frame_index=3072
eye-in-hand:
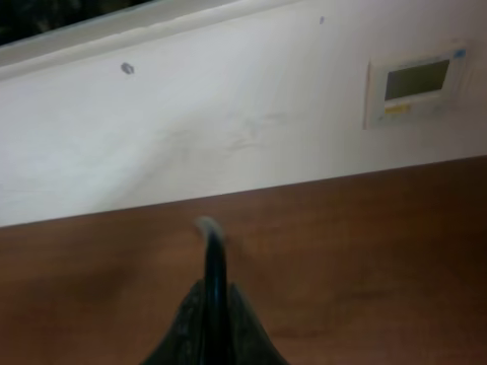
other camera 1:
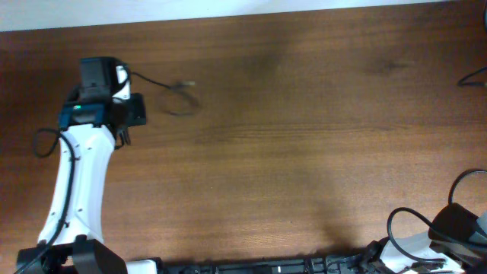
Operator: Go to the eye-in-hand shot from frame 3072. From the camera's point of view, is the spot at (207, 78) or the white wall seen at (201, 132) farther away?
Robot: The white wall seen at (201, 132).
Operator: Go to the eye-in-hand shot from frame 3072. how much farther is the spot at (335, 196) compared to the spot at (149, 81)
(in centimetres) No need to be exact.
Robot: 17 centimetres.
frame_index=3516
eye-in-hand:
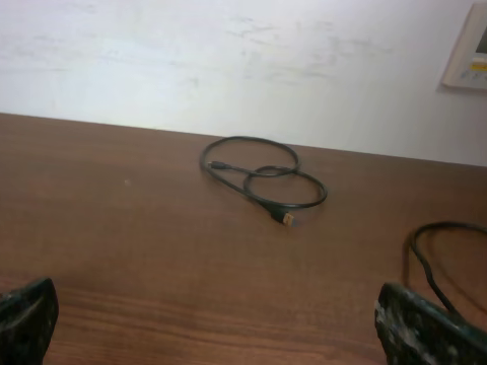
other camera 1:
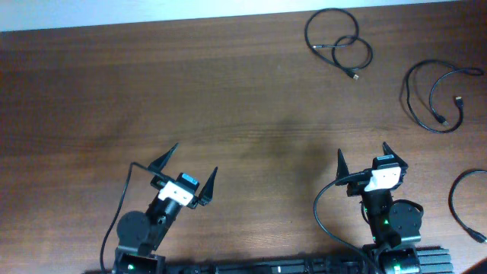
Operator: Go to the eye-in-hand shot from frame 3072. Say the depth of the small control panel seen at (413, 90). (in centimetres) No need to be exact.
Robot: 51 centimetres.
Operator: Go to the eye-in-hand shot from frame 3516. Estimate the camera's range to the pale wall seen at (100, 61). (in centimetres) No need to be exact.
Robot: 55 centimetres.
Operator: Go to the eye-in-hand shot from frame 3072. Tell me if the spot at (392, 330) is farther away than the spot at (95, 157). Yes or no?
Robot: No.
